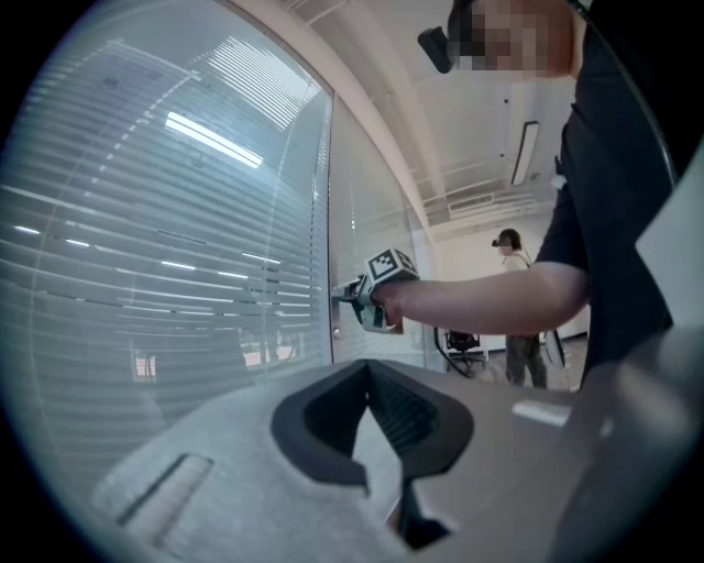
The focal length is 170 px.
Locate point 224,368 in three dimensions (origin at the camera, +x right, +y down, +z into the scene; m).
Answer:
(-0.208, 0.144, 0.204)

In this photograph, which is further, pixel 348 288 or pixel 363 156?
pixel 363 156

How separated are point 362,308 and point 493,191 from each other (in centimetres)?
361.9

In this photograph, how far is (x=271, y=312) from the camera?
296 mm

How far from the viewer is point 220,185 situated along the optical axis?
9.20 inches

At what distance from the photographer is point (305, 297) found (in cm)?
36.6

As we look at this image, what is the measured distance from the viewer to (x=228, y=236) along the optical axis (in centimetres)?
24.6

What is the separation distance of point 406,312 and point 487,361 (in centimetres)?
384.1

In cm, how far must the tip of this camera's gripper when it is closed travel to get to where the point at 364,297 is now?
20.4

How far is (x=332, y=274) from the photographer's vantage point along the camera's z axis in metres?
0.45

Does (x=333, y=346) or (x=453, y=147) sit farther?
(x=453, y=147)

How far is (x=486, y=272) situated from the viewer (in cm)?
260.3

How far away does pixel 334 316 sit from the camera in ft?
1.37

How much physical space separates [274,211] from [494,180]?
350.4 cm

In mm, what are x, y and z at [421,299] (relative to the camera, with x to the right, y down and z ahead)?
(105, 34, 252)

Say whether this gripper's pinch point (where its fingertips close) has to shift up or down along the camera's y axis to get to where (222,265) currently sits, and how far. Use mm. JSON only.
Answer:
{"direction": "up", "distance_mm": 75}

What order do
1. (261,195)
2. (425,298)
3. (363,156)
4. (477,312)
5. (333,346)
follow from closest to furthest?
(477,312)
(425,298)
(261,195)
(333,346)
(363,156)

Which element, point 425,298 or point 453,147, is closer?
point 425,298

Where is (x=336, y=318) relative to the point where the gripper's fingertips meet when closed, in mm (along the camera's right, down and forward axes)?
(-59, 50, 309)

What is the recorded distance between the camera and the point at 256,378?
243 mm

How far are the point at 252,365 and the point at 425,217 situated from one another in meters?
2.98

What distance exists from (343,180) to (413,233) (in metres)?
1.05

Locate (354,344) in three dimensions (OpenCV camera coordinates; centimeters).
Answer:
(-0.3, 19.6, 46.9)

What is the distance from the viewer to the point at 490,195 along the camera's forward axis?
233.7 cm

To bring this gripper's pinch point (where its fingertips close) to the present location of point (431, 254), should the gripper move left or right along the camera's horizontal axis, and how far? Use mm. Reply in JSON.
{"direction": "right", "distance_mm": 1129}

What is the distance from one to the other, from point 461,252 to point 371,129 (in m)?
2.82

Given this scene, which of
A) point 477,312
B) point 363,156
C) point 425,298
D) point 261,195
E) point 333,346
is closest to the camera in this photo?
point 477,312
